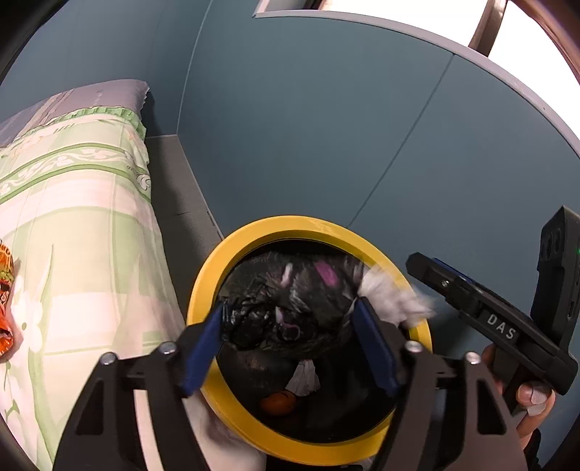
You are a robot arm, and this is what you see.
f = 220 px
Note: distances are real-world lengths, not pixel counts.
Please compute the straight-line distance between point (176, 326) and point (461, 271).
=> Straight line: 37.0 centimeters.
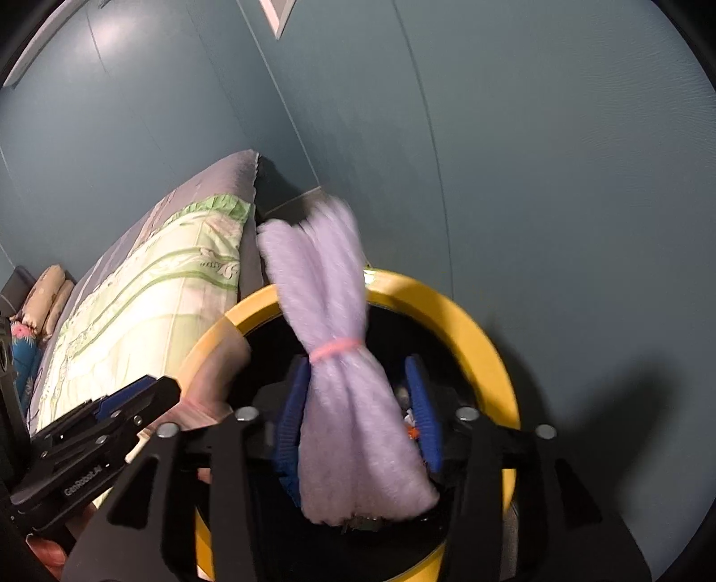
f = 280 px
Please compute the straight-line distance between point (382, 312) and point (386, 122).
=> Straight line: 21.9 centimeters.
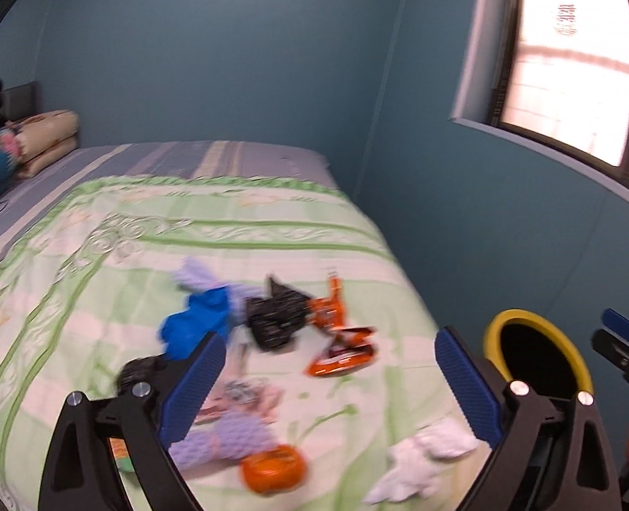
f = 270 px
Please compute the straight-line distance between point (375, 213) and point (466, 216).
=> Straight line: 75.0 centimeters.
